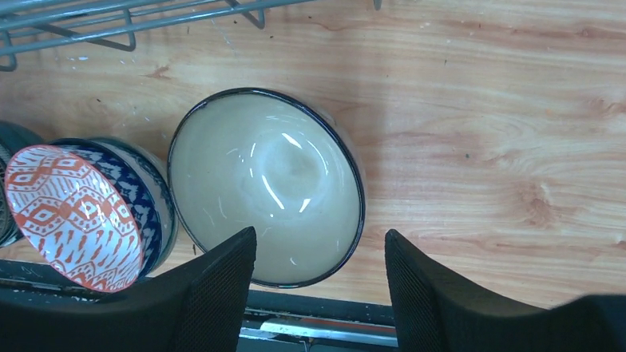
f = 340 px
Which way must you shift to be aligned with the red geometric-patterned bowl at (73, 219): left or right? Should be left.
Would the gripper still be short of the red geometric-patterned bowl at (73, 219) after advancing 7 inches in the direction it points? no
